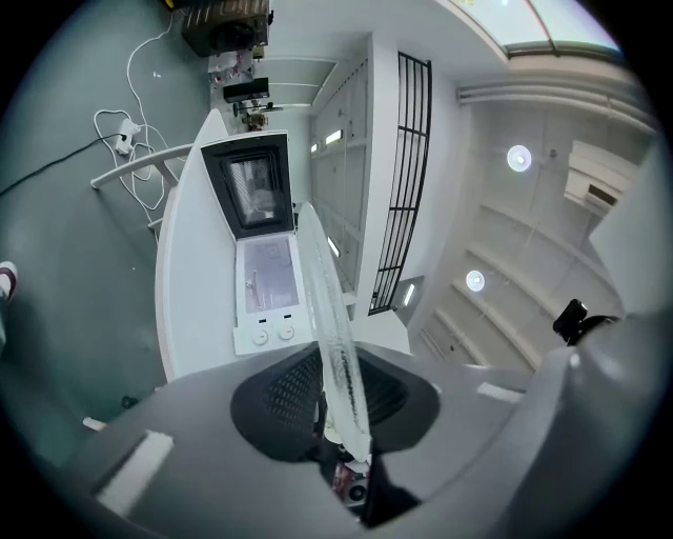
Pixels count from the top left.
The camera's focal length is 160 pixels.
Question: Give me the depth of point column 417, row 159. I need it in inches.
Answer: approximately 97.7 in

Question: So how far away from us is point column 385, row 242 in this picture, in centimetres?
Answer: approximately 339.2 cm

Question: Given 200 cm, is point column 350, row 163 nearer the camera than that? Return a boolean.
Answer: false

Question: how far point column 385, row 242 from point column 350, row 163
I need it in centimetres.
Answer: approximately 185.5 cm

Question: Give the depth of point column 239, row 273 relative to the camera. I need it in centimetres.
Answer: approximately 52.0 cm

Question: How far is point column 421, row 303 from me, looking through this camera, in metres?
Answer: approximately 4.493 m

